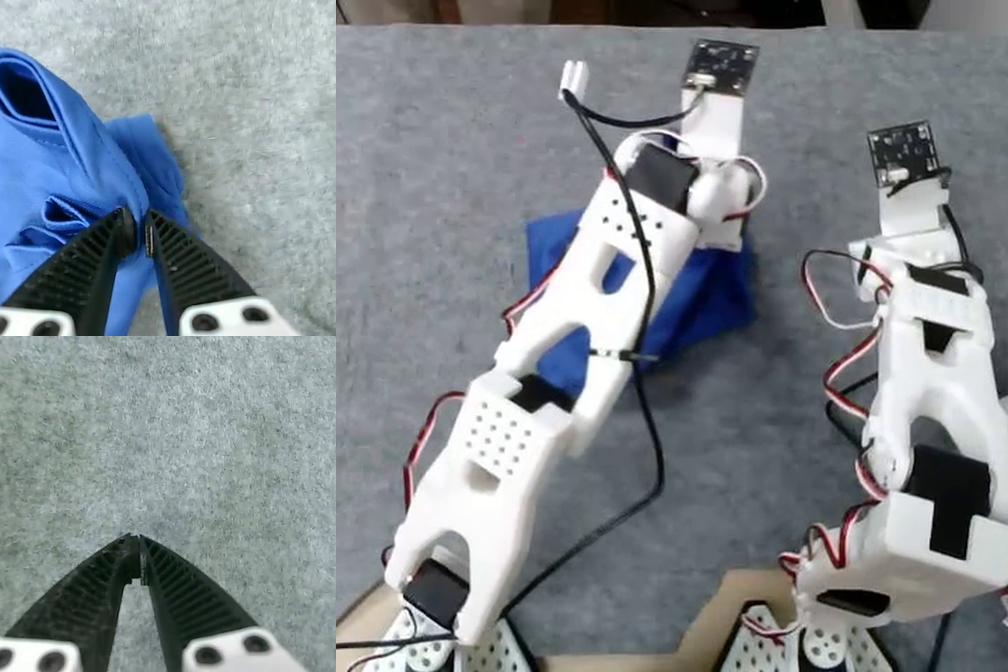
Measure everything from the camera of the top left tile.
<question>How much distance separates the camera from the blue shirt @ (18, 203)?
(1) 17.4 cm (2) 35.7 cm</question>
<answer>1</answer>
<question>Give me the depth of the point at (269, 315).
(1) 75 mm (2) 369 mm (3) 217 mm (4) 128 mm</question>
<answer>1</answer>
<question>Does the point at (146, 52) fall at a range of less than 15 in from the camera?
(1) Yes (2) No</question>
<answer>1</answer>
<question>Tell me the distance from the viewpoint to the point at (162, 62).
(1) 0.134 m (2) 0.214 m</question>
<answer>2</answer>
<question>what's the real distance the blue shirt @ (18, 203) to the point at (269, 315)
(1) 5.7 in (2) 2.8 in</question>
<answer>1</answer>
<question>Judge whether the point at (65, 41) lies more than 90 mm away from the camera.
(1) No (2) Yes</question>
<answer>2</answer>
